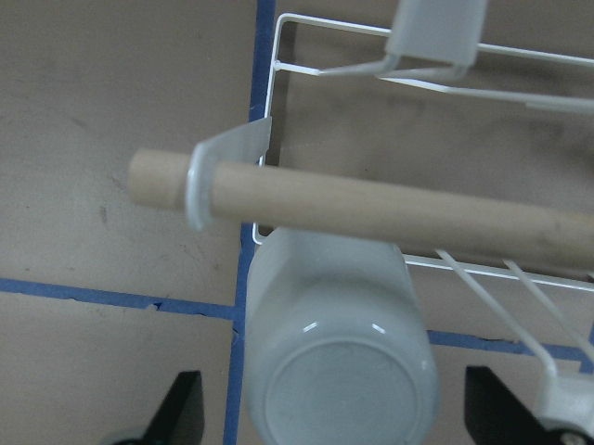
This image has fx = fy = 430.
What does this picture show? A glossy white rounded object sits between dark gripper fingers, near a white wire rack and a wooden rod, above a brownish surface marked with blue lines.
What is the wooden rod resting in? A white hook-like holder
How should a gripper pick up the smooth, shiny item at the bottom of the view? Grip it gently but firmly from both sides so it doesn't slip.
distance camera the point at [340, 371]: Roughly 0.120 meters.
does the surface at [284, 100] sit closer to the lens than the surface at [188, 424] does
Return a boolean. False
